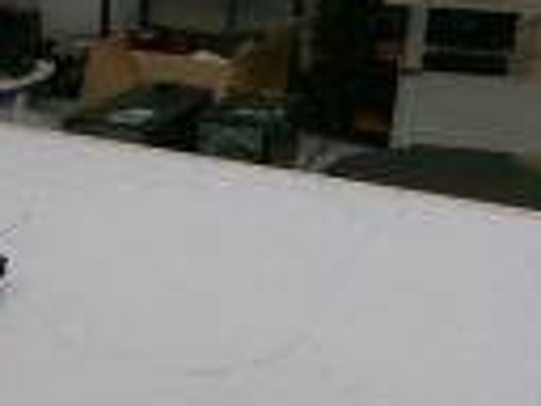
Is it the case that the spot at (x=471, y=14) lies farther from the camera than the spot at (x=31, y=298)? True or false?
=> True.
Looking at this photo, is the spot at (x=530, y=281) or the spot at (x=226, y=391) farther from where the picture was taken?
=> spot at (x=530, y=281)
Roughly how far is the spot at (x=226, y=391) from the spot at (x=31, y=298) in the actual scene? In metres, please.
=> 0.08
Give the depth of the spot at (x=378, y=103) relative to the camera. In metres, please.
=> 2.86
